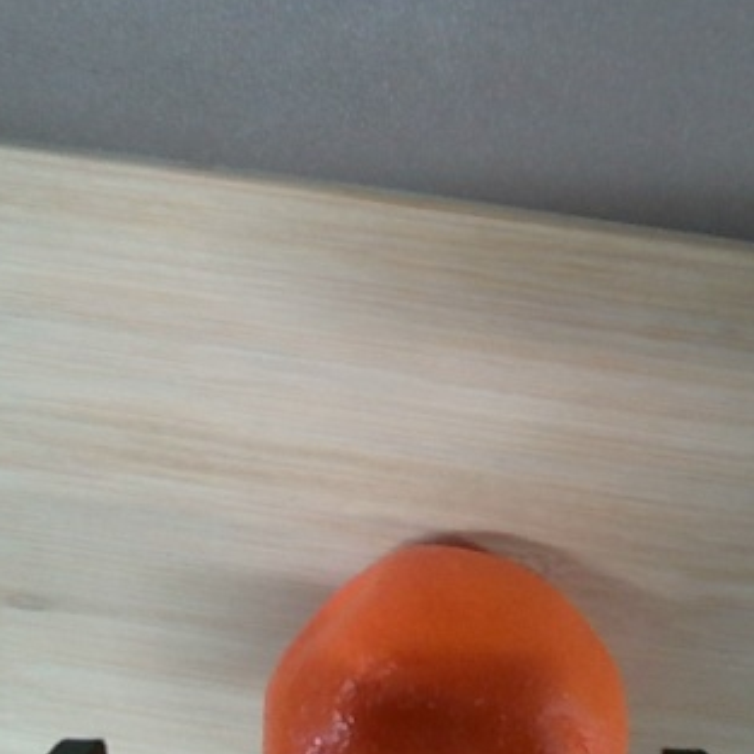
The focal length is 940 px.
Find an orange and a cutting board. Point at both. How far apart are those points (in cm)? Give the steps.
Orange: at (444, 711), depth ~ 16.9 cm
Cutting board: at (172, 393), depth ~ 20.8 cm
Difference across the image ~ 8.5 cm
Depth difference = 20.8 - 16.9 = 3.9 cm
Distance = sqrt(difference across the image**2 + depth difference**2) = sqrt(8.5**2 + 3.9**2) = 9.4 cm
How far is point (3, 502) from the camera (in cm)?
22.1
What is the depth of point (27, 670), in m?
0.237
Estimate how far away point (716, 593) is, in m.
0.213
